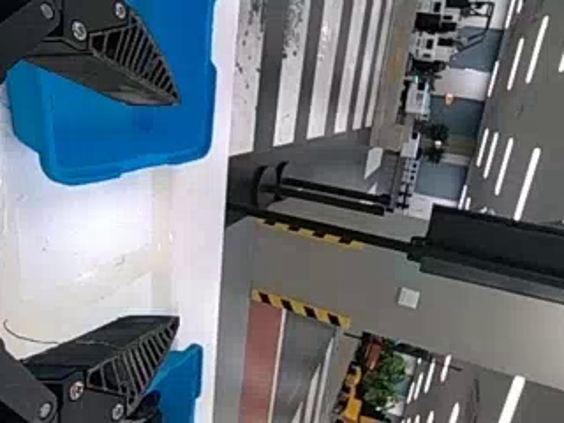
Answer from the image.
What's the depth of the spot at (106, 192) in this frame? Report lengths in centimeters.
Approximately 48.3 cm
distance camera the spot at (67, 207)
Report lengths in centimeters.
Approximately 43.7 cm
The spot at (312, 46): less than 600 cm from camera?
Yes
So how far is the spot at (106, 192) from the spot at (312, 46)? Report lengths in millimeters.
Approximately 2914 mm
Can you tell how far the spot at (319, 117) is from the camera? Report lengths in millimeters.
Approximately 3622 mm
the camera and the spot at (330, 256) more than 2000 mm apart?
Yes
